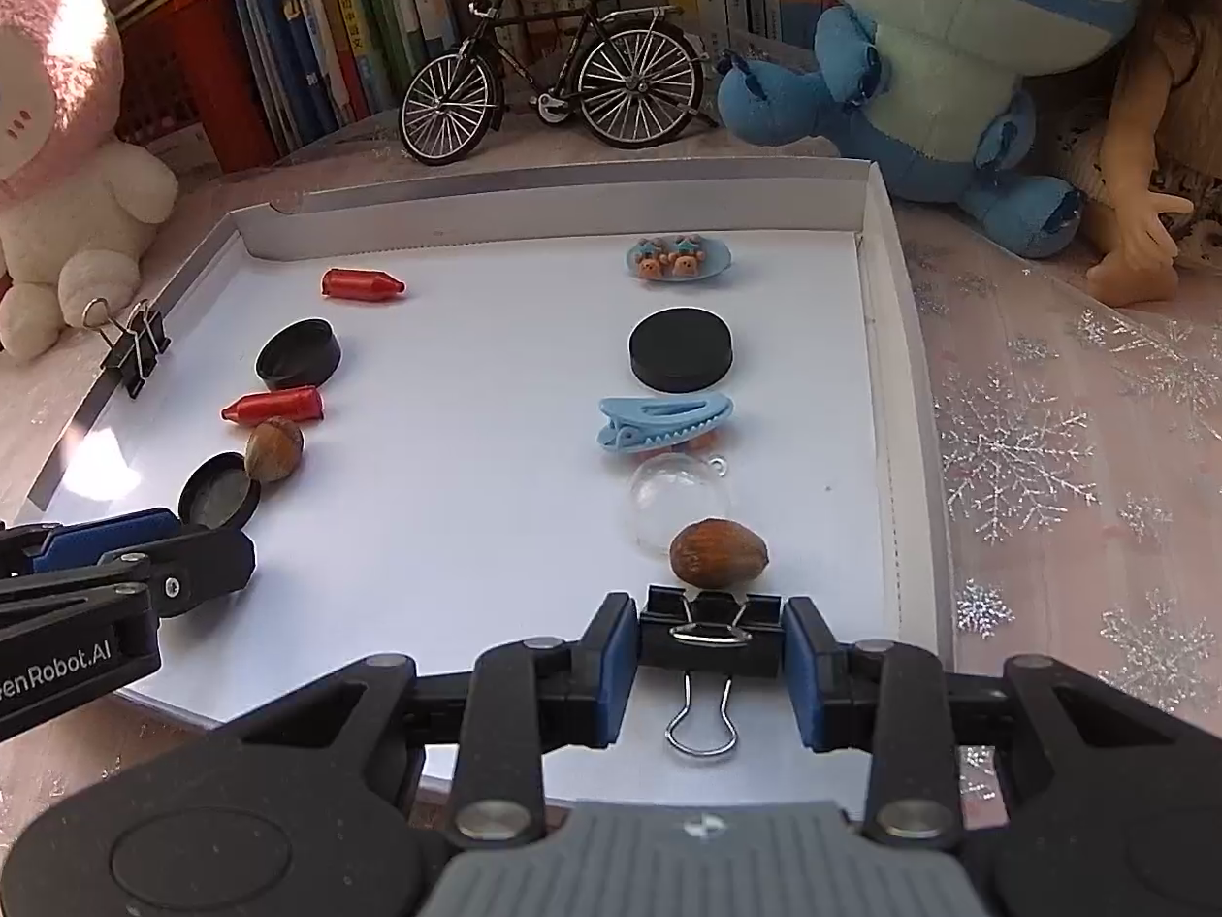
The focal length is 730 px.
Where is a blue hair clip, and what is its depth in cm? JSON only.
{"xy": [637, 421], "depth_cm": 20.4}
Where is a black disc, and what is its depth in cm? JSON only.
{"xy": [680, 351], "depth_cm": 23.0}
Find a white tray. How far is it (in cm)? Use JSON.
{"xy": [454, 513], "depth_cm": 20.4}
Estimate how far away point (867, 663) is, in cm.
9.5
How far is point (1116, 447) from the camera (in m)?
0.20
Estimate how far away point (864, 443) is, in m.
0.21
